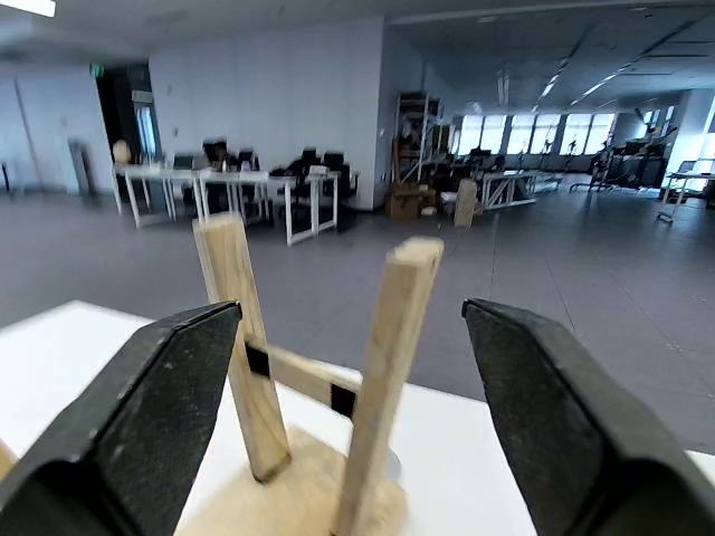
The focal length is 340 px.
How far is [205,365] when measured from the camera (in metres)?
0.081

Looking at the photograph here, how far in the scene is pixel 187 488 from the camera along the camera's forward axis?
7.2cm

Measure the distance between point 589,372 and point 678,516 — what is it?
0.87 inches

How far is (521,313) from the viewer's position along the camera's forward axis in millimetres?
77

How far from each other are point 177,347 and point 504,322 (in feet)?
0.234

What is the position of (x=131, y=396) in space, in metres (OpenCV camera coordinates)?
(-0.038, 0.018, 0.057)

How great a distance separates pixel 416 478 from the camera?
12.90 inches

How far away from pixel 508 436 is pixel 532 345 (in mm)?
25

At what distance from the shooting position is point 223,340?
92 mm

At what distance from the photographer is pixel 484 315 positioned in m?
0.089

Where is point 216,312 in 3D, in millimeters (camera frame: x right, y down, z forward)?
(-36, 6, 89)

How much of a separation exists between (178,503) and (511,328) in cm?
7.8

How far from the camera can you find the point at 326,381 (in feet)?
0.624

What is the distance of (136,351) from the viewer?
2.58 inches

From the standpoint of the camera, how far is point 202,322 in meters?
0.080

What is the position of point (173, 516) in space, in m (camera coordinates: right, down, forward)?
(-0.036, 0.045, 0.067)
